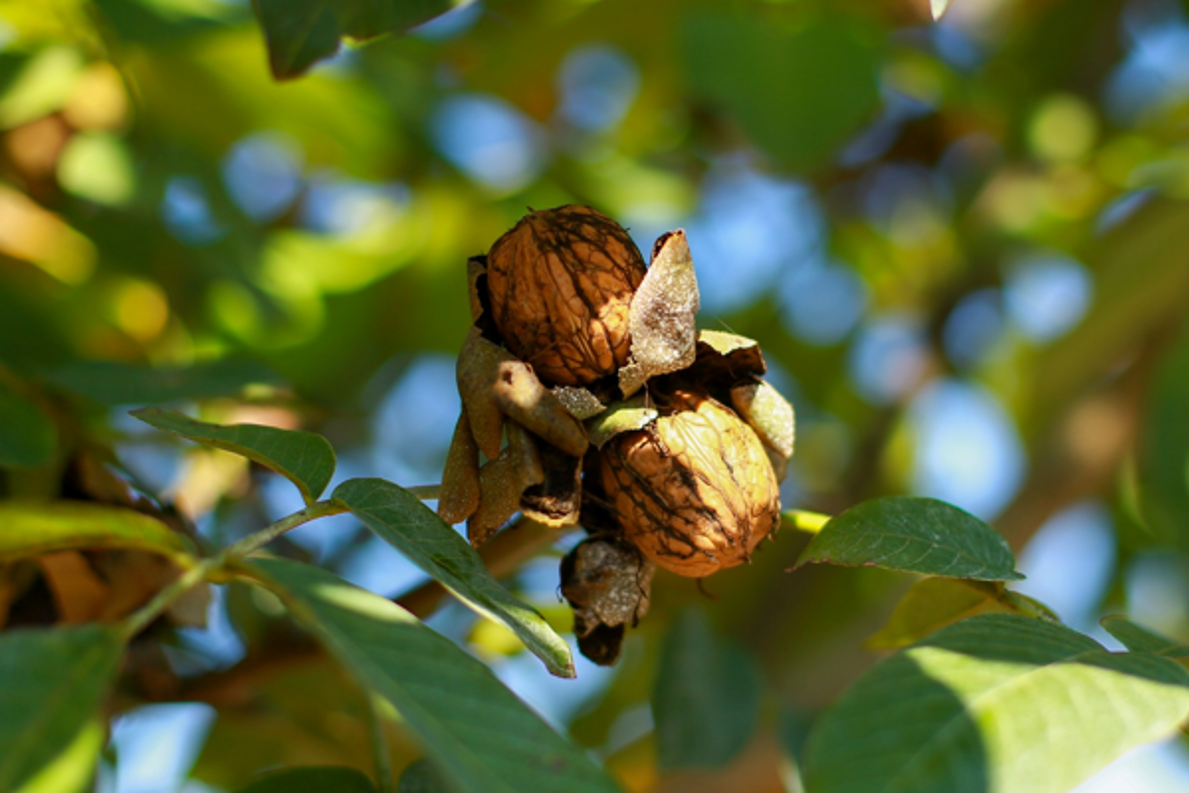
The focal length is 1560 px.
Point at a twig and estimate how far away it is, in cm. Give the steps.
Pixel: (222, 562)
Edges: (121, 627), (331, 502)
Apparent size = sqrt((331 - 121)^2 + (627 - 502)^2) = 244 px
Real size ≈ 3.9 cm
Depth = focal length * real size / apparent size = 1560 * 3.9 / 244 = 24.9 cm
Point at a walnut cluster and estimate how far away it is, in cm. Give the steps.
Pixel: (609, 417)
Edges: (530, 215), (676, 571)
Apparent size = sqrt((676 - 530)^2 + (571 - 215)^2) = 385 px
Real size ≈ 7.5 cm
Depth = focal length * real size / apparent size = 1560 * 7.5 / 385 = 30.4 cm
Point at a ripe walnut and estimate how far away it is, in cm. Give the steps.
Pixel: (692, 486)
Edges: (625, 433), (754, 546)
Apparent size = sqrt((754 - 625)^2 + (546 - 433)^2) = 171 px
Real size ≈ 3.3 cm
Depth = focal length * real size / apparent size = 1560 * 3.3 / 171 = 30.1 cm
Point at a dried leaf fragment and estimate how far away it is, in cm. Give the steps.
Pixel: (662, 316)
Edges: (631, 395), (682, 230)
Apparent size = sqrt((682 - 631)^2 + (395 - 230)^2) = 173 px
Real size ≈ 3.3 cm
Depth = focal length * real size / apparent size = 1560 * 3.3 / 173 = 29.8 cm
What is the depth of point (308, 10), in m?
0.32
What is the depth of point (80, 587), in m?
0.36
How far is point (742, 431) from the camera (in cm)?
30.9
